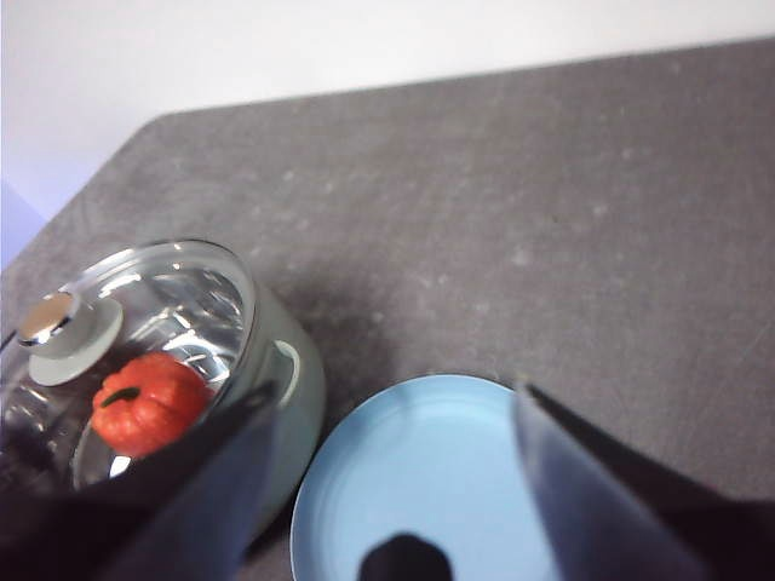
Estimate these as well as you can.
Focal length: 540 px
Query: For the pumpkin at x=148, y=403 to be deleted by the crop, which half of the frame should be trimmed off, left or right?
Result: left
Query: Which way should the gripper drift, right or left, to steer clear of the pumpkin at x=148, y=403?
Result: right
